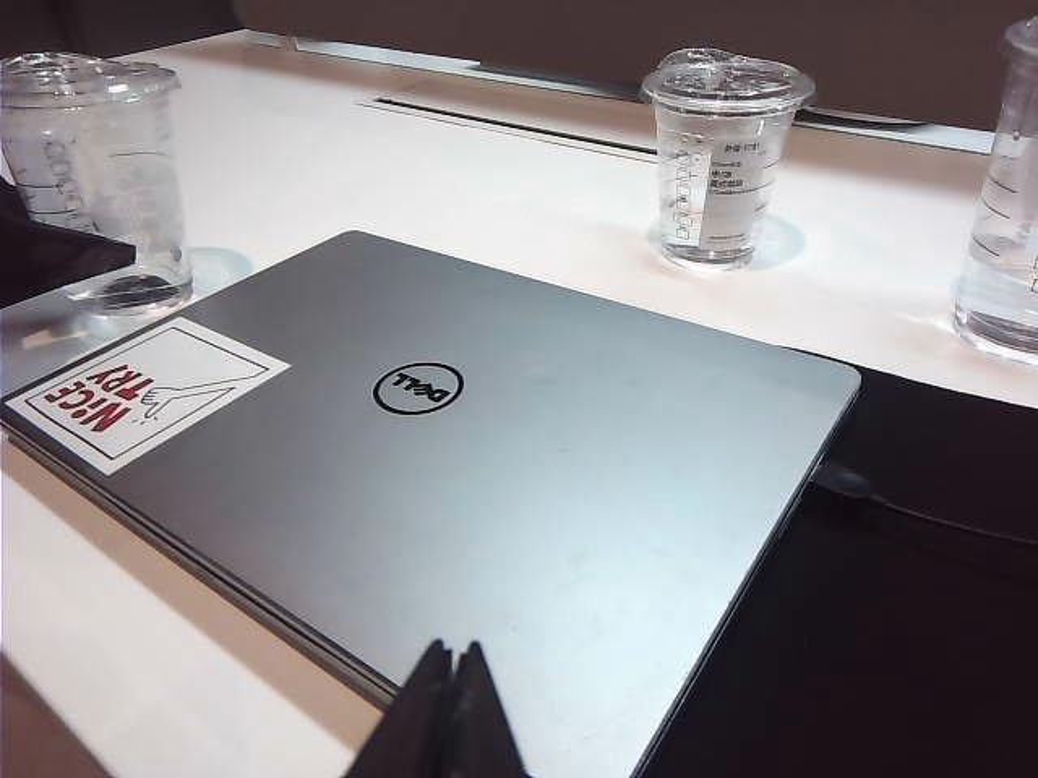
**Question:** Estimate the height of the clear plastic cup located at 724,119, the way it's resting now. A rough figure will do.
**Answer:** About 112 millimeters

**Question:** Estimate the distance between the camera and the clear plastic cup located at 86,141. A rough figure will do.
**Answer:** About 363 millimeters

